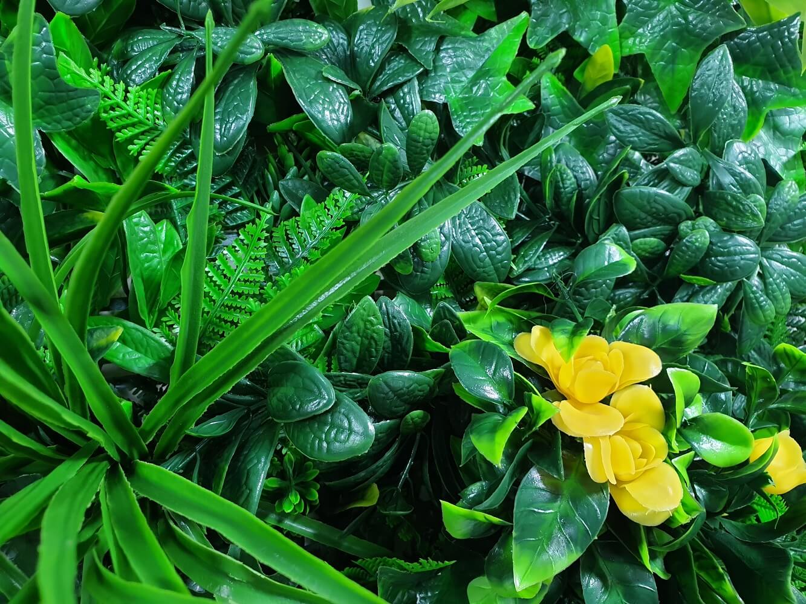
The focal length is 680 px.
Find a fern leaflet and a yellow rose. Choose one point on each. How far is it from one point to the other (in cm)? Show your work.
Fern leaflet: at (234, 282), depth ≈ 36.4 cm
Yellow rose: at (588, 364), depth ≈ 34.1 cm
Offset across the image ≈ 18.6 cm
Depth offset = 36.4 - 34.1 = 2.3 cm
Distance = √(offset across the image² + depth offset²) = √(18.6² + 2.3²) = 18.7 cm
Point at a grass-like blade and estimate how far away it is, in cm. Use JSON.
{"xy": [362, 272], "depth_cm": 27.5}
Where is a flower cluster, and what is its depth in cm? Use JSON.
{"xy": [612, 422], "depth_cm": 32.6}
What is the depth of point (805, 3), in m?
0.426
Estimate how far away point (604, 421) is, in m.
0.326
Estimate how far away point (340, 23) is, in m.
0.426
